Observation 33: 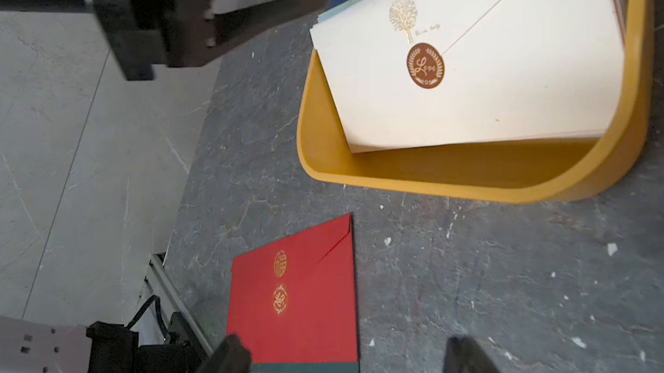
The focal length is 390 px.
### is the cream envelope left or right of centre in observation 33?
Right.

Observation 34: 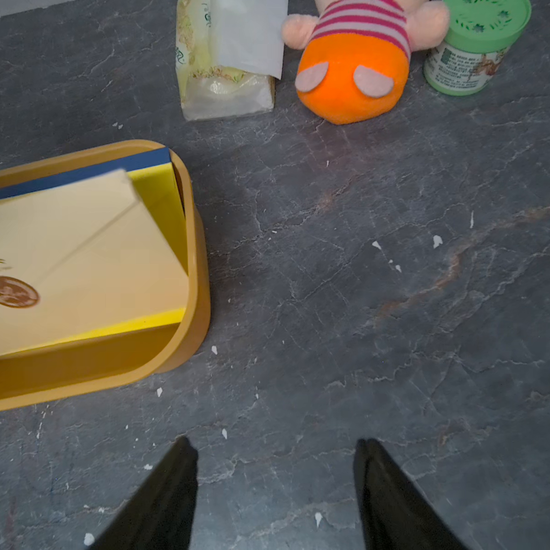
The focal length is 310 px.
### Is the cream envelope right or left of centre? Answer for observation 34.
Left.

